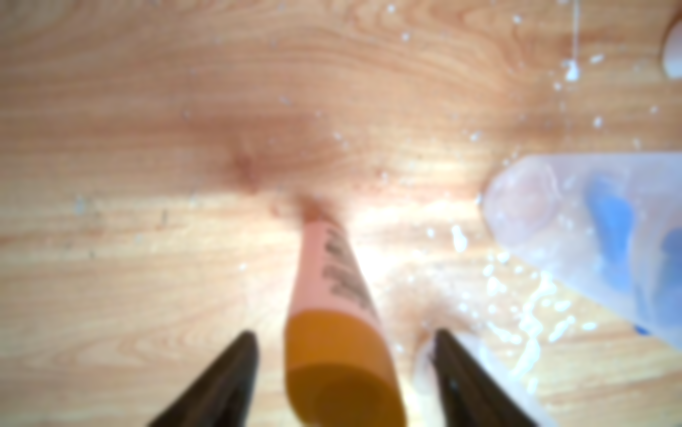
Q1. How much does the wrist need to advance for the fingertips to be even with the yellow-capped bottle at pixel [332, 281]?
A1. Roughly 0.6 cm.

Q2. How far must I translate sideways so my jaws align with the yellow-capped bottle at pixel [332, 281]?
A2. Left 0.5 cm.

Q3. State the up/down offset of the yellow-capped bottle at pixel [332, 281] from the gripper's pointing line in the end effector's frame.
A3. Up 2.4 cm.

